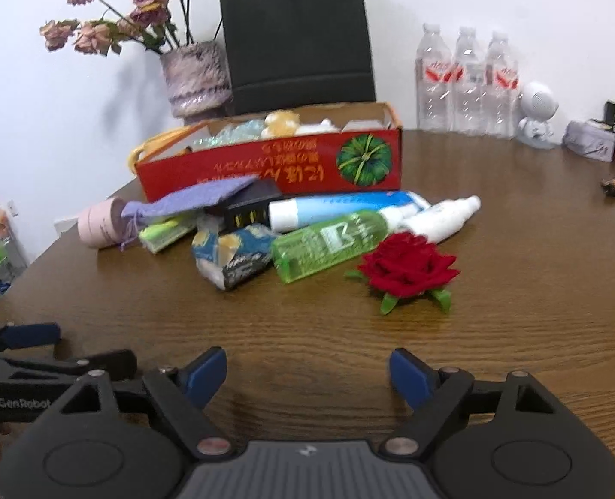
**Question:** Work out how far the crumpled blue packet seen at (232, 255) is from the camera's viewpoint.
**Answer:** 23.3 cm

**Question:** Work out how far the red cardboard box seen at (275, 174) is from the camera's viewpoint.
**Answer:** 34.8 cm

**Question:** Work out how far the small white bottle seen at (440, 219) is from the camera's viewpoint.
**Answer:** 23.2 cm

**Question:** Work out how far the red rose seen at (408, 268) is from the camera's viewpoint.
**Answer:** 18.1 cm

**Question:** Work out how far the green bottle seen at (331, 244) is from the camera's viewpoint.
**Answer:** 22.1 cm

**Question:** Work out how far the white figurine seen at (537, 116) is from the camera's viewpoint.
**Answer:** 46.4 cm

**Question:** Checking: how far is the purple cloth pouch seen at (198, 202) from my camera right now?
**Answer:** 27.3 cm

